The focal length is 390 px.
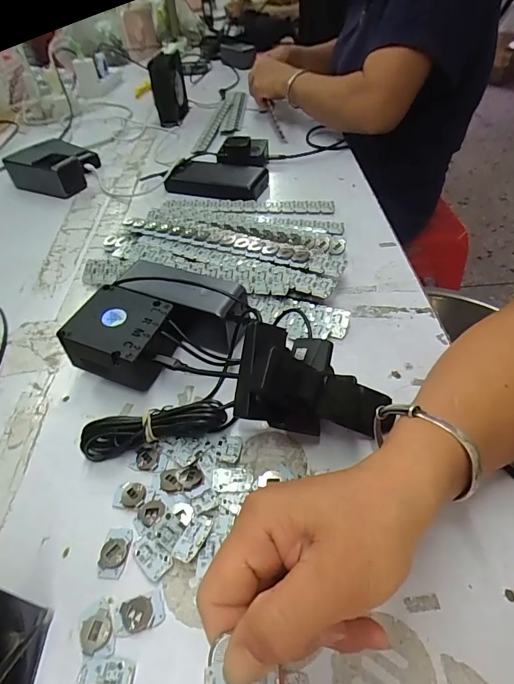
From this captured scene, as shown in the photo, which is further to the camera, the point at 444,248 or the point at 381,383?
the point at 444,248

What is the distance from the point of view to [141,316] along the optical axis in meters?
0.349

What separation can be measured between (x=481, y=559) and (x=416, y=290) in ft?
0.864

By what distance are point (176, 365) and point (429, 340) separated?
0.783 ft

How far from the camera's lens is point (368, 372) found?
361 mm

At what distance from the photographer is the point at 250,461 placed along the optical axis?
1.004 feet

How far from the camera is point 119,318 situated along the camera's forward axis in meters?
0.344

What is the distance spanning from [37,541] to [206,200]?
1.579 ft

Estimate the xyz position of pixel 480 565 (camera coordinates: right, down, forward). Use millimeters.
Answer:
(140, 140, 248)

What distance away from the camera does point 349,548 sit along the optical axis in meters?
0.164

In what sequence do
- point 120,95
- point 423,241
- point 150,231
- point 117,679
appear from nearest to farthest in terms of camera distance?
point 117,679 < point 150,231 < point 423,241 < point 120,95

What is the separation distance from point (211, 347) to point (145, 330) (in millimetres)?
73

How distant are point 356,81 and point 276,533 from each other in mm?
678

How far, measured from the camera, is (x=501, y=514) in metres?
0.266

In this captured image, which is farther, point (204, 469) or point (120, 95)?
point (120, 95)

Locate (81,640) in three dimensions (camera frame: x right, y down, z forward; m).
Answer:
(-0.104, 0.176, 0.235)

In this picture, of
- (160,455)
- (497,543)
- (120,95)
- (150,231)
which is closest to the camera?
(497,543)

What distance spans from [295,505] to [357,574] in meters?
0.037

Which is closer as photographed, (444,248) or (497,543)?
(497,543)

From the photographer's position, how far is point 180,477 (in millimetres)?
295

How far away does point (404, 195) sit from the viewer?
0.809m

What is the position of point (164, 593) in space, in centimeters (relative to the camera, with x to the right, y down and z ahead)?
(-5.8, 15.9, 25.0)

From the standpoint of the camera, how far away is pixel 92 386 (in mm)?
370
